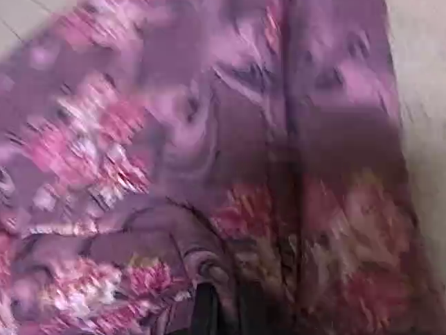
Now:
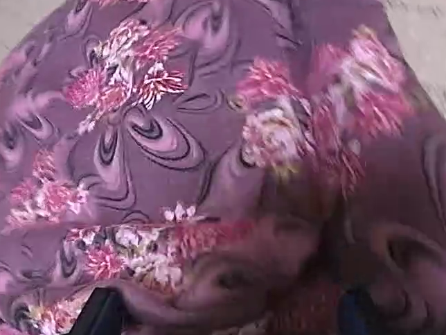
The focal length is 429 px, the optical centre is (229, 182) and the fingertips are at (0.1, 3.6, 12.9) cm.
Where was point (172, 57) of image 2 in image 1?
[137, 142]
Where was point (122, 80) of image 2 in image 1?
[85, 154]
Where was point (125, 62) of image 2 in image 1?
[89, 134]
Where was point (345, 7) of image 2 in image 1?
[351, 130]
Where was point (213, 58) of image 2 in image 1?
[185, 164]
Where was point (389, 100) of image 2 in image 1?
[381, 285]
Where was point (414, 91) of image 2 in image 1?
[414, 272]
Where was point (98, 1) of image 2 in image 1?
[69, 41]
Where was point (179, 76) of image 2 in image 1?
[143, 170]
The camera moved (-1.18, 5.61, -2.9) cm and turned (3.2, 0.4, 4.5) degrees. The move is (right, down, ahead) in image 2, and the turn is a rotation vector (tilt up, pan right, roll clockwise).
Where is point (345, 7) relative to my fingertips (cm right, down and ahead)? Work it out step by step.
In image 1: (351, 130)
Lens distortion: too large to triangulate
Depth by eye ≈ 15.3 cm
Right of the camera ≈ 4.5 cm
Down from the camera ≈ -6.8 cm
Offset = (right, down, depth) - fingertips = (4.5, -6.8, 15.3) - (0.1, 3.6, 12.9) = (4.4, -10.4, 2.4) cm
Between the fingers? no
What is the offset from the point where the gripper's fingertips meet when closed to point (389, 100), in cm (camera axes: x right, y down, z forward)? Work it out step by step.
In image 1: (381, 285)
Lens distortion: large, but it mostly cancels out here
Corrected for the turn = (381, 285) rotated by (-3.2, -0.4, -4.5) degrees = (388, 298)
Parallax in y = 298 - 100 = 198 px
Pixels from centre = 298 - 182 = 116 px
Depth = (focal length · move down - pixels from centre · move ahead) / parallax = (429 · 5.61 - 116 · (-2.9)) / 198 = (2406.69 - (-336.4)) / 198 = 2743.09 / 198 = 13.9 cm
Right of the camera ≈ 5.5 cm
Down from the camera ≈ -2.8 cm
Offset = (right, down, depth) - fingertips = (5.5, -2.8, 13.9) - (0.1, 3.6, 12.9) = (5.4, -6.4, 1.0) cm
Between the fingers? no
